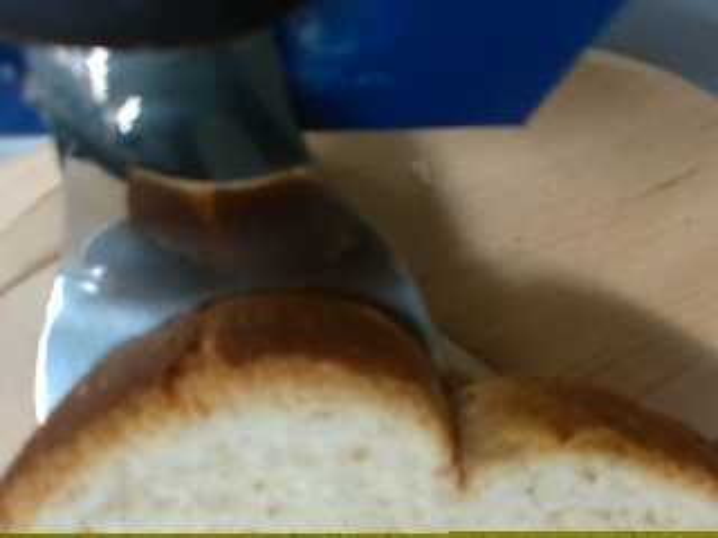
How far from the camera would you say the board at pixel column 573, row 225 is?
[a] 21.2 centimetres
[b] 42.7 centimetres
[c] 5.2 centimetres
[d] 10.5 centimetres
d
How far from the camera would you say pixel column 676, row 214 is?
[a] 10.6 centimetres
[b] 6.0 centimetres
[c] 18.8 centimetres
a
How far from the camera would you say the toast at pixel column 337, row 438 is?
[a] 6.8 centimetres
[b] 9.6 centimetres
a
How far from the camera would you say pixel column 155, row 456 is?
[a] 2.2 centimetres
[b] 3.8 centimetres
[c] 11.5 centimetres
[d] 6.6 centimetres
d
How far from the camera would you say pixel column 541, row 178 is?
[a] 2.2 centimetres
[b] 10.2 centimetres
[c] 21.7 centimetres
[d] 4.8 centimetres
b
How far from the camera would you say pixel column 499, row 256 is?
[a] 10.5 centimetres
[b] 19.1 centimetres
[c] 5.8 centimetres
a
